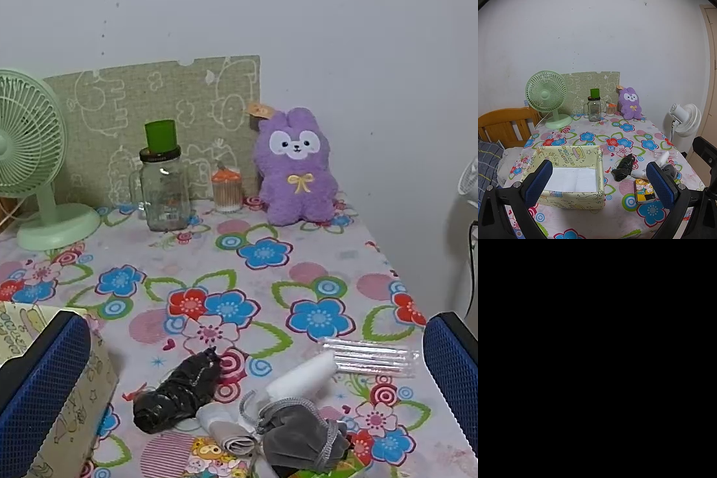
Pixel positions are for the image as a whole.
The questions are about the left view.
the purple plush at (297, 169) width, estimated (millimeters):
127
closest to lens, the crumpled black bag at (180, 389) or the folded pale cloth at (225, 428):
folded pale cloth
